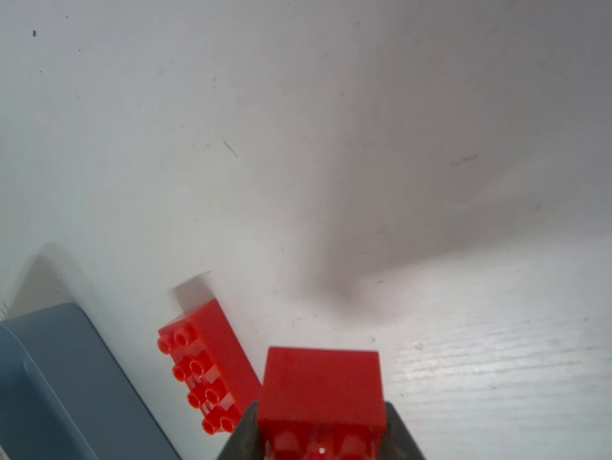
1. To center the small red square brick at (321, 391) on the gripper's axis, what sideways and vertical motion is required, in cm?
right: 0.1 and up: 1.9
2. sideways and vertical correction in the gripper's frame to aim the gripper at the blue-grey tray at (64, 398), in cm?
left: 16.5 and down: 9.3
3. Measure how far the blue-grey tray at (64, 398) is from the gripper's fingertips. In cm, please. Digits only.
20.5
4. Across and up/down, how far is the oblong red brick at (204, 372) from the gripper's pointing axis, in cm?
left: 5.8 and down: 4.4
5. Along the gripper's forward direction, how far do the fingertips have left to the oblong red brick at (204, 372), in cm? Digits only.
5.5
